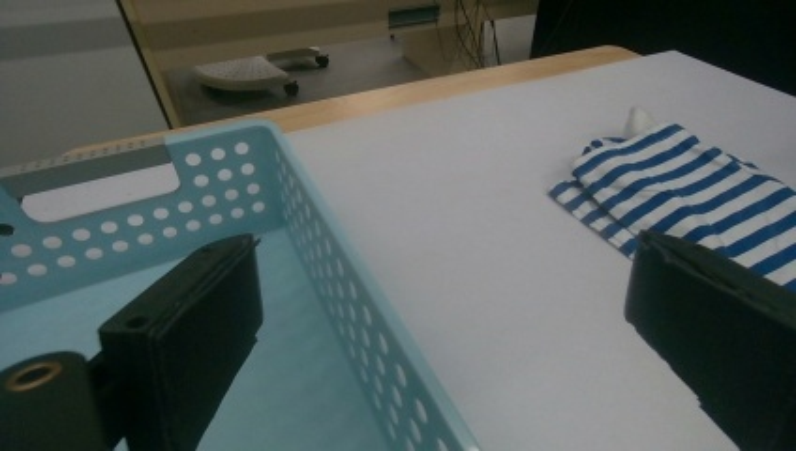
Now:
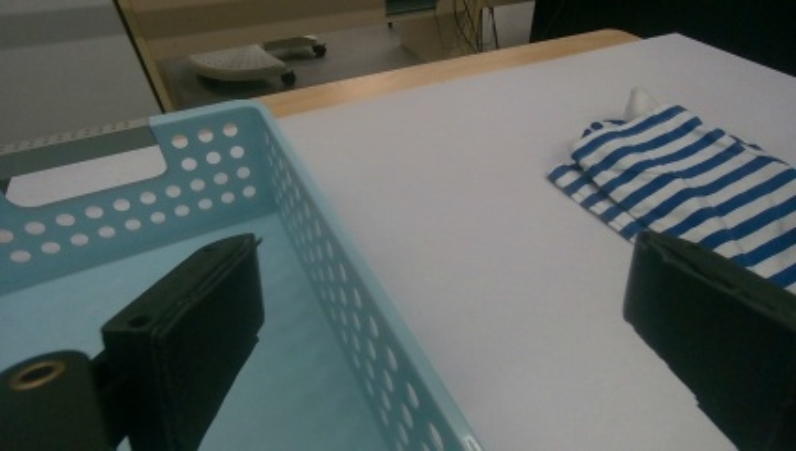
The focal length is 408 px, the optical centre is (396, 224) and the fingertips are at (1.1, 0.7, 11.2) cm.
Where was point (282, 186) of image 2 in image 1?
[292, 203]
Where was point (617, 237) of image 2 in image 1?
[617, 253]
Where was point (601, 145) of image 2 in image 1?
[601, 162]
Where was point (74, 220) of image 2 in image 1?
[89, 235]
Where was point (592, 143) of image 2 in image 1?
[592, 161]
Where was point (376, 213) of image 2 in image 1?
[380, 227]
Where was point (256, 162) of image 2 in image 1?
[266, 179]
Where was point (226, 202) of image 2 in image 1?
[235, 217]
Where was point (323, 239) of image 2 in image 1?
[333, 256]
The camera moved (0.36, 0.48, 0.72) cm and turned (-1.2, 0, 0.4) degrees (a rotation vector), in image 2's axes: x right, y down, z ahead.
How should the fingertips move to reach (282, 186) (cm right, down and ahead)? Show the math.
Same point in image 1: (292, 203)
Lens distortion: small, but there's too little parallax to triangulate reliably
Estimated depth: about 24.2 cm
Right of the camera = (x - centre x) * depth / focal length = (282 - 396) * 24.2 / 408 = -6.8 cm
Down from the camera = (y - centre y) * depth / focal length = (186 - 224) * 24.2 / 408 = -2.3 cm
From the fingertips = (right, down, depth) - fingertips = (-6.8, -2.3, 24.2) - (1.1, 0.7, 11.2) = (-7.9, -3.0, 13.0) cm
Would closing now pinch that exact spot? no
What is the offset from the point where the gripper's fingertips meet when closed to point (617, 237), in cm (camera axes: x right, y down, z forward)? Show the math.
Same point in image 1: (617, 253)
Lens distortion: small
With the camera's turn undone = (617, 253) rotated by (1.2, 0, -0.4) degrees = (617, 243)
Shift in y = 243 - 237 = 6 px, too small to triangulate
Estimated depth: about 28.5 cm
Right of the camera: about 15.6 cm
Down from the camera: about 0.9 cm
From the fingertips = (right, down, depth) - fingertips = (15.6, 0.9, 28.5) - (1.1, 0.7, 11.2) = (14.5, 0.2, 17.3) cm
Would closing now pinch that exact spot? no
